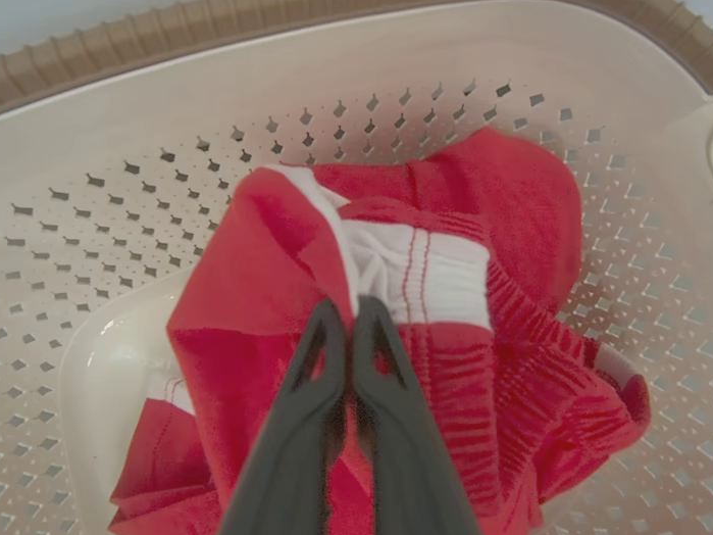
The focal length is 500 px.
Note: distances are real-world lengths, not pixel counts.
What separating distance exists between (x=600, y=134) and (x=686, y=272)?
62 millimetres

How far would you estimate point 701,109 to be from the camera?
0.156 metres

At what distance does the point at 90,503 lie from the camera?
8.86 inches

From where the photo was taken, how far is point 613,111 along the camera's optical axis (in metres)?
0.178

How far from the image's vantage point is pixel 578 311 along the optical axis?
22.7 cm

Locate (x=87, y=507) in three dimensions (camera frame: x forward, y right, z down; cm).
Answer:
(22.4, -12.2, 10.9)

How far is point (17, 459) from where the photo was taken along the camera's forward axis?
0.200 m

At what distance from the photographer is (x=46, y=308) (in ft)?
0.718

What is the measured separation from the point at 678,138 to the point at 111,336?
0.852 ft

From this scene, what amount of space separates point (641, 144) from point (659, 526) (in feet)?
0.490

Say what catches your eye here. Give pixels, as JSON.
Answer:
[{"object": "red clothes", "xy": [509, 204]}]

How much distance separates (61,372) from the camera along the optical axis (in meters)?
0.229

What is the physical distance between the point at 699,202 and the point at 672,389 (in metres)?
0.075

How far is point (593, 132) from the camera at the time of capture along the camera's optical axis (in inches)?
7.44

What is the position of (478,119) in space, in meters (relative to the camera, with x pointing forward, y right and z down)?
(0.196, 0.049, -0.060)
